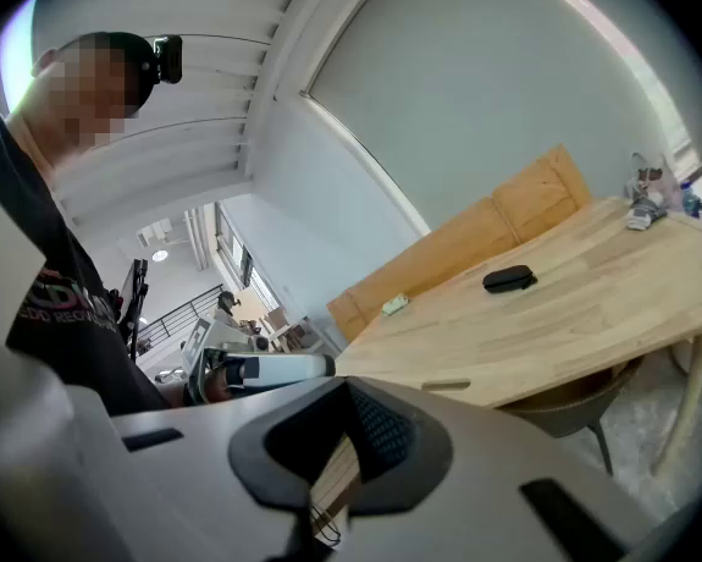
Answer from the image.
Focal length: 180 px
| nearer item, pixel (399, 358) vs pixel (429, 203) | pixel (399, 358) |
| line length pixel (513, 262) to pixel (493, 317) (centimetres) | 33.1 |
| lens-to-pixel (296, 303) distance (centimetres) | 241.4 |
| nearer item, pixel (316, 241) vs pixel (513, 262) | pixel (513, 262) |
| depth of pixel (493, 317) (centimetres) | 41.5 |
